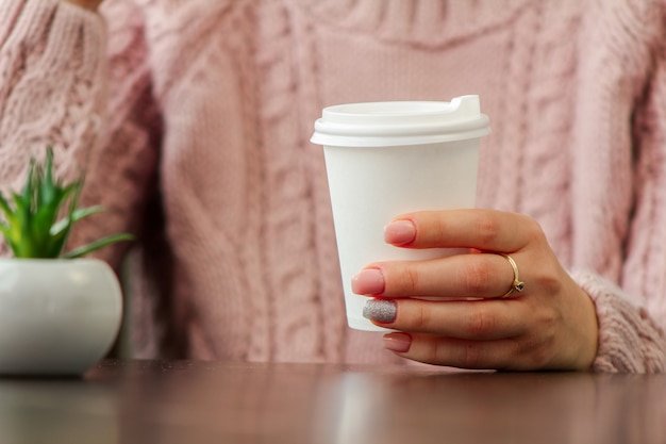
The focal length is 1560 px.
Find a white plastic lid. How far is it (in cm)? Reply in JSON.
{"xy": [400, 122], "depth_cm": 71.5}
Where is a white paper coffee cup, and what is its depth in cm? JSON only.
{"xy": [394, 175], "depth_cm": 72.2}
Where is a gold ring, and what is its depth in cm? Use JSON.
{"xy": [516, 277], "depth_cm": 78.2}
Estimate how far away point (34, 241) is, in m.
0.732
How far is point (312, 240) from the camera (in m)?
1.115
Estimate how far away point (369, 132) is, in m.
0.717
